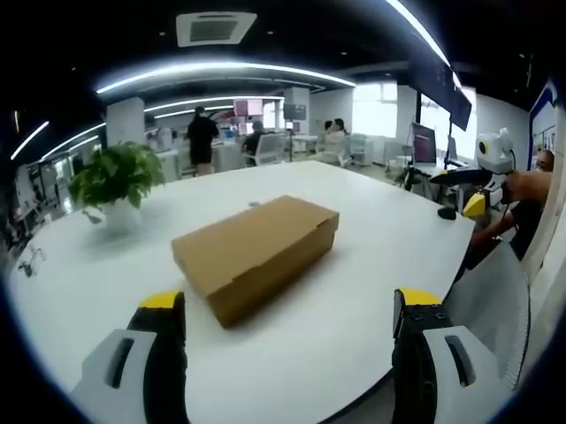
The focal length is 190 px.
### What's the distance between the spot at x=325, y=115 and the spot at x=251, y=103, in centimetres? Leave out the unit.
384.9

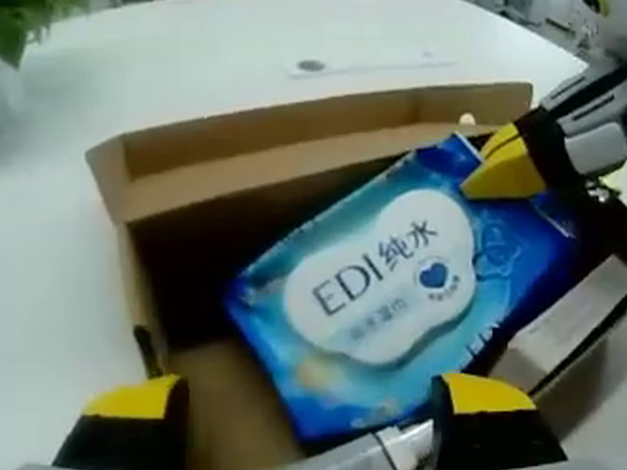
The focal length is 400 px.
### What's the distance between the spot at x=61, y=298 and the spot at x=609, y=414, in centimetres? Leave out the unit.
39.0

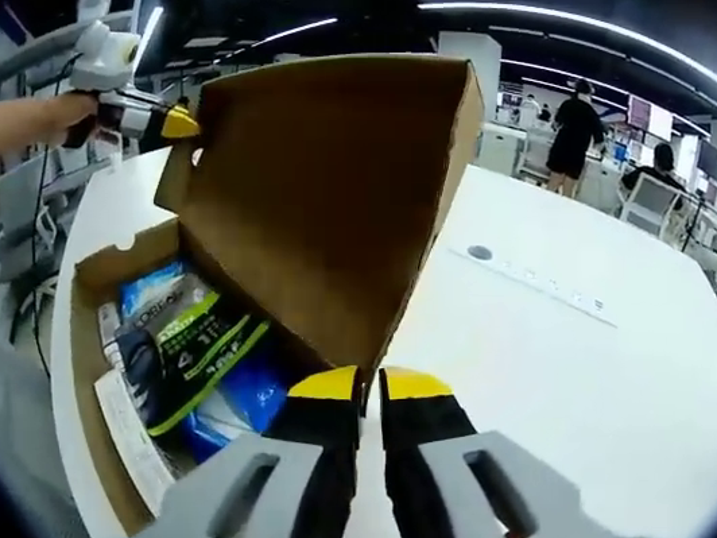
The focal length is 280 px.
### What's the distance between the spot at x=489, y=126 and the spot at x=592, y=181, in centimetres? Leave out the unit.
132.7

